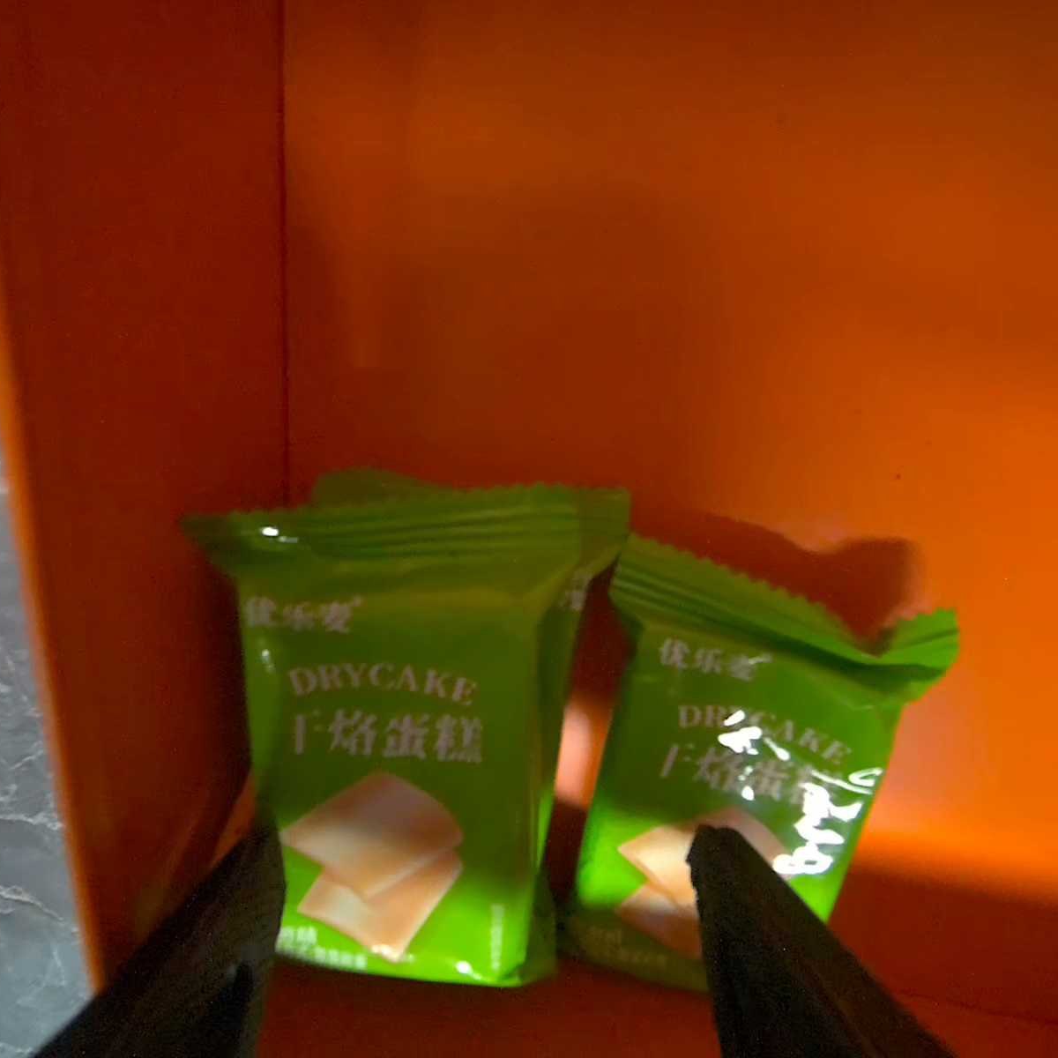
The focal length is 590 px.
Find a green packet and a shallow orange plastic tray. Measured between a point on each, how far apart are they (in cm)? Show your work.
Green packet: at (403, 600), depth ~ 8.3 cm
Shallow orange plastic tray: at (891, 280), depth ~ 9.0 cm
Difference across the image ~ 8.6 cm
Depth difference = 9.0 - 8.3 = 0.7 cm
Distance = sqrt(difference across the image**2 + depth difference**2) = sqrt(8.6**2 + 0.7**2) = 8.6 cm
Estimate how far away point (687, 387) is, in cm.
9.8
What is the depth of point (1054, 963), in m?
0.117
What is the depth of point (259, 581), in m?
0.083
